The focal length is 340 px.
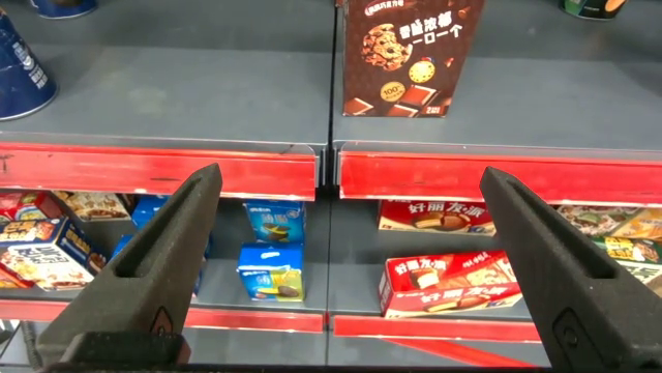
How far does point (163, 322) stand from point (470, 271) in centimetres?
53.9

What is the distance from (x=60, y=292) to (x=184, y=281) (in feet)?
2.135

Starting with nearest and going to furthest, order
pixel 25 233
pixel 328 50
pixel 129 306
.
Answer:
pixel 129 306, pixel 328 50, pixel 25 233

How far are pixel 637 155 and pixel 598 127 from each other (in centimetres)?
3.7

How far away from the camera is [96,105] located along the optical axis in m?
0.307

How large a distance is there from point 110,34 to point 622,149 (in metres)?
0.527

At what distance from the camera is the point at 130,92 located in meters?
0.319

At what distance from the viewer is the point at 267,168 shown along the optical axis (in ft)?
0.939

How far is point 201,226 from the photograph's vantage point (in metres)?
0.103

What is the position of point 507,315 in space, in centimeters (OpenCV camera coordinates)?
(30.4, 22.5, 58.1)

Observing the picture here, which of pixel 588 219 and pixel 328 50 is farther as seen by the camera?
pixel 588 219

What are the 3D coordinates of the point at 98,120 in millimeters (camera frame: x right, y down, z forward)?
(-203, -56, 295)

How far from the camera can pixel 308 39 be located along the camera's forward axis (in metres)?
0.389

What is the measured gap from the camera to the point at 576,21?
430 millimetres

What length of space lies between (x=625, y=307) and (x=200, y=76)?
14.04 inches

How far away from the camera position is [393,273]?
53.9 cm

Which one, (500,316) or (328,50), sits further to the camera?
(500,316)

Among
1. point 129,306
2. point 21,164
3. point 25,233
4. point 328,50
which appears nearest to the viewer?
point 129,306

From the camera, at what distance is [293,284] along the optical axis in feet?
1.779

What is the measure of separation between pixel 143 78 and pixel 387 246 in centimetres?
50.0

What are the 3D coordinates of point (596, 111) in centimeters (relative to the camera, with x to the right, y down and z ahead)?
(25.1, -6.9, 32.0)

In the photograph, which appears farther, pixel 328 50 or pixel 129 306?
pixel 328 50

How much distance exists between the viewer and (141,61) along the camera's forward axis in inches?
13.85
